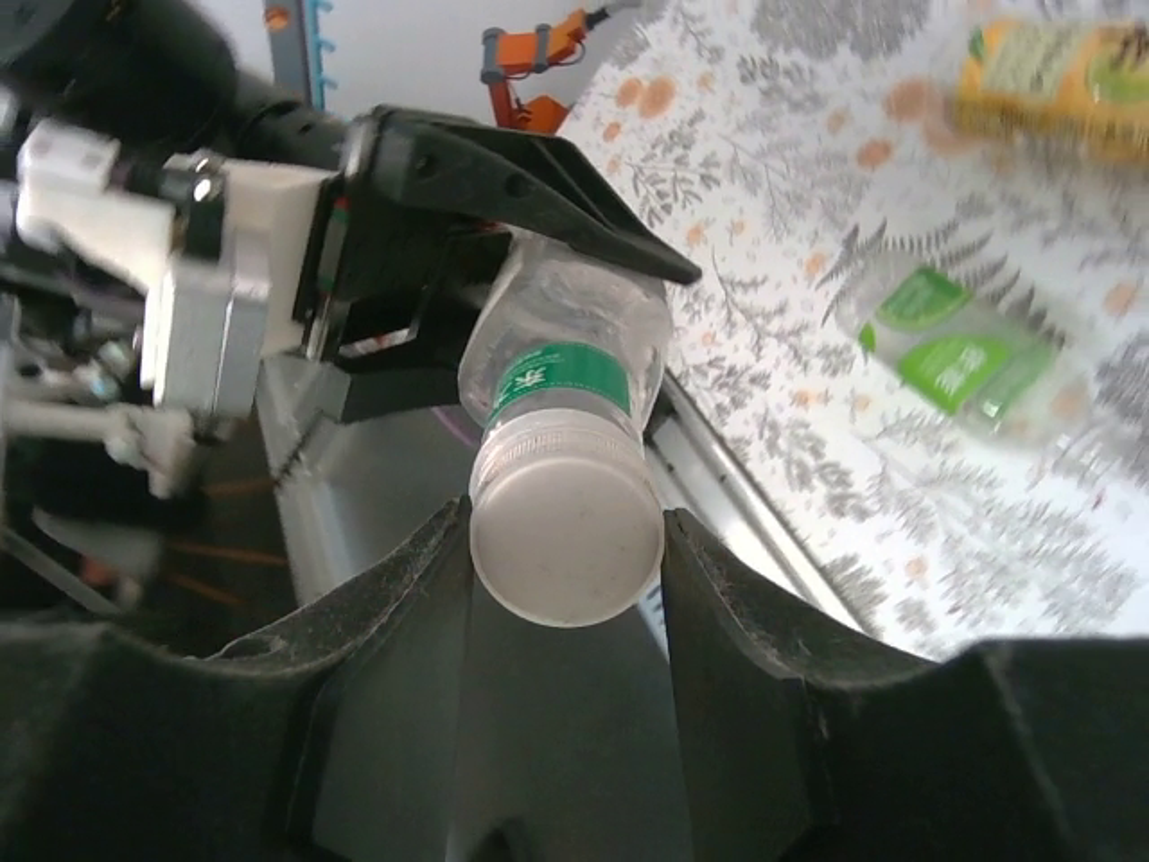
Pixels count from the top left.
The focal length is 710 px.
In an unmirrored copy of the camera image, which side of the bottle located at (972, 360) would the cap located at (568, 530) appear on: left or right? left
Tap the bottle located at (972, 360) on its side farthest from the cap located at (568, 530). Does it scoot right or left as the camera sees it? left
